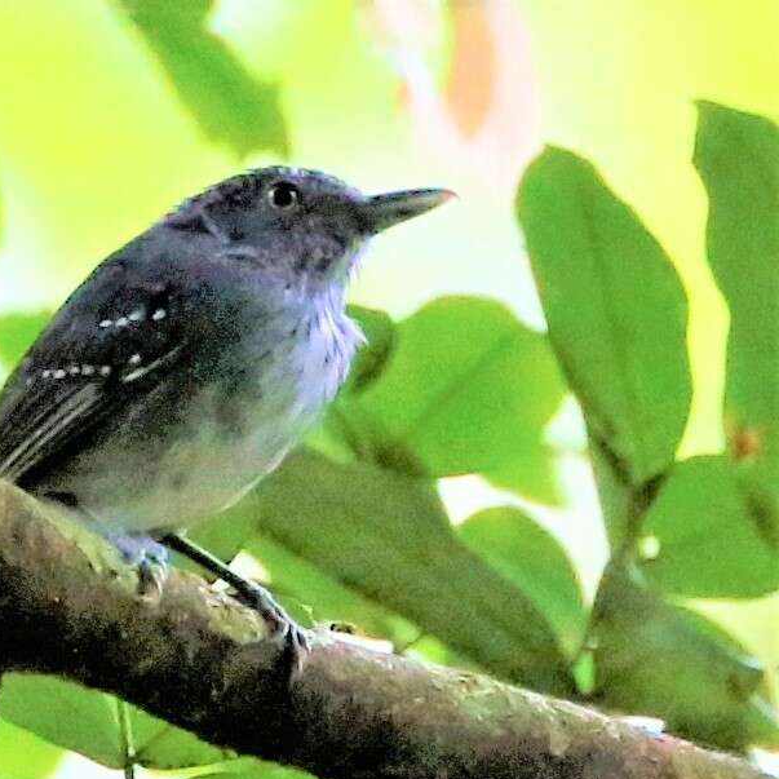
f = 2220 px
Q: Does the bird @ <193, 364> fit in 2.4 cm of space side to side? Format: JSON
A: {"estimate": false}
